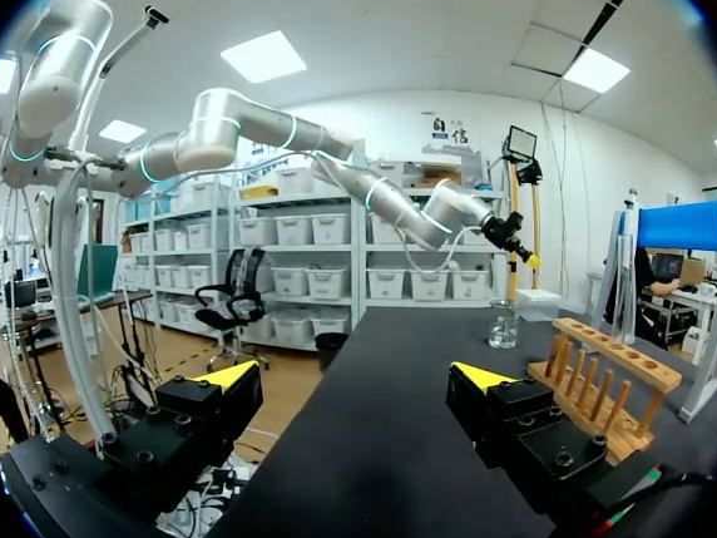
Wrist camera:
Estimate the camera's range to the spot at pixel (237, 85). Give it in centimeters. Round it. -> 204
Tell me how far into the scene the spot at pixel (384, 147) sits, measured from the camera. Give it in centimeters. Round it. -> 239
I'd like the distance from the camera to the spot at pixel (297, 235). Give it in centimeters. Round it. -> 209
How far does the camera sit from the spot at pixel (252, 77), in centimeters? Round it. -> 188
